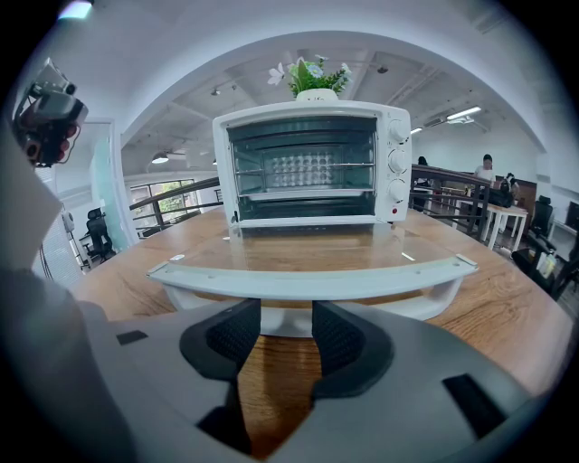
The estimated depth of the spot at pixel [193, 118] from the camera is 301.0 cm.
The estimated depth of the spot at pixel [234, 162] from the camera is 28.3 cm.
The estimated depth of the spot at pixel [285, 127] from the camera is 26.4 cm.
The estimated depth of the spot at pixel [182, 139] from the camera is 385.5 cm.
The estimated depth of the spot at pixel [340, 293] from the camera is 9.1 cm.
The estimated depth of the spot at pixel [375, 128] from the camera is 21.9 cm.
